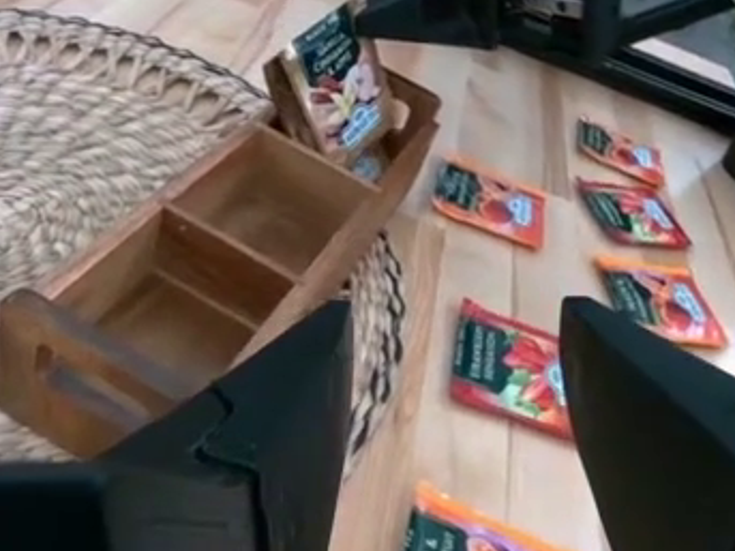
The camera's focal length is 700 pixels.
### Which side of the red strawberry sachet at <506, 354> is the tray at <234, 251> on in the image, left or right?
left

### Using the red strawberry sachet at <506, 354> as the origin, is the tray at <234, 251> up or down along the image's vertical axis?
up

